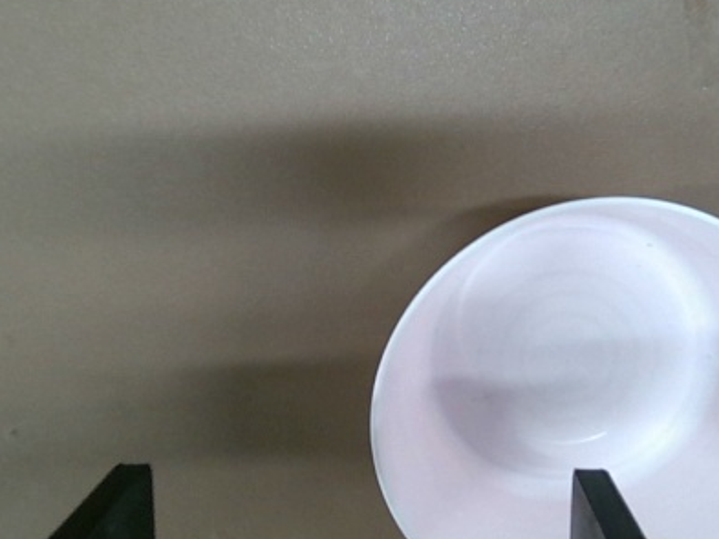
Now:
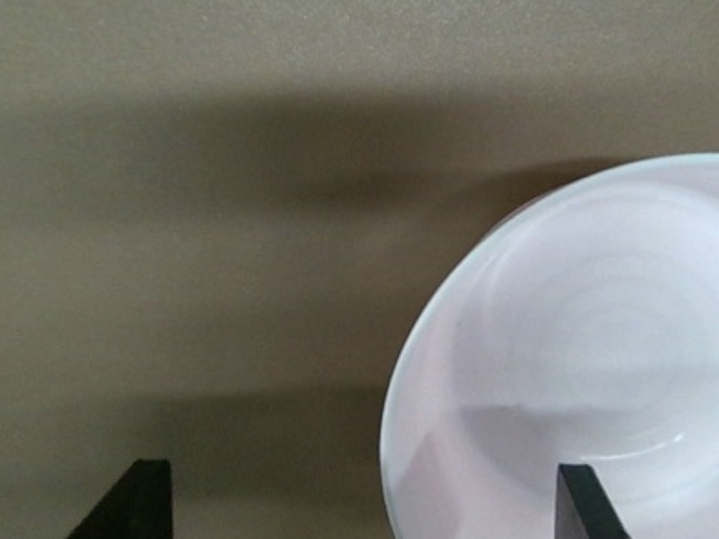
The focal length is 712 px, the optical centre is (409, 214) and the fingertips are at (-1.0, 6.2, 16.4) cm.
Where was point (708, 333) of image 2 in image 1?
[639, 336]
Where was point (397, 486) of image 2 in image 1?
[384, 453]
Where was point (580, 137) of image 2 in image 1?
[533, 178]
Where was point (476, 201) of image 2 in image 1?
[449, 228]
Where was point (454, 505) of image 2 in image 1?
[433, 474]
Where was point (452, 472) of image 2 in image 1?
[431, 448]
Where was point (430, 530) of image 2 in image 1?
[413, 493]
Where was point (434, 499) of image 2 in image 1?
[417, 469]
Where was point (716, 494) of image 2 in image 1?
[650, 469]
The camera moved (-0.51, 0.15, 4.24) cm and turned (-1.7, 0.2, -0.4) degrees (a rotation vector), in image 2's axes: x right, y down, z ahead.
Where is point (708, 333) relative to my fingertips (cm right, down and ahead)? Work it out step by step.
Match in image 1: (639, 336)
Lens distortion: small
Corrected for the turn = (639, 336) rotated by (1.7, -0.2, 0.4) degrees = (634, 316)
Parallax in x = 634 - 708 = -74 px
Pixels from centre = 634 - 409 = 225 px
Depth = (focal length * move right - pixels from centre * move ahead) / parallax = (712 * (-0.51) - 225 * 4.24) / (-74) = (-363.12 - 954) / (-74) = -1317.12 / (-74) = 17.8 cm
Right of the camera = (x - centre x) * depth / focal length = (708 - 409) * 17.8 / 712 = 7.5 cm
Down from the camera = (y - centre y) * depth / focal length = (333 - 214) * 17.8 / 712 = 3.0 cm
Offset = (right, down, depth) - fingertips = (7.5, 3.0, 17.8) - (-1.0, 6.2, 16.4) = (8.5, -3.2, 1.4) cm
Between the fingers? no
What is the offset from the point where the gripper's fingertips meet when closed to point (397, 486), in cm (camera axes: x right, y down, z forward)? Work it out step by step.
Match in image 1: (384, 453)
Lens distortion: small
Corrected for the turn = (384, 453) rotated by (1.7, -0.2, 0.4) degrees = (380, 430)
Parallax in y = 430 - 486 = -56 px
Pixels from centre = 430 - 214 = 216 px
Depth = (focal length * move down - pixels from centre * move ahead) / parallax = (712 * 0.15 - 216 * 4.24) / (-56) = (106.8 - 915.84) / (-56) = -809.04 / (-56) = 14.4 cm
Right of the camera = (x - centre x) * depth / focal length = (397 - 409) * 14.4 / 712 = -0.2 cm
Down from the camera = (y - centre y) * depth / focal length = (486 - 214) * 14.4 / 712 = 5.5 cm
Offset = (right, down, depth) - fingertips = (-0.2, 5.5, 14.4) - (-1.0, 6.2, 16.4) = (0.8, -0.7, -2.0) cm
Between the fingers? yes
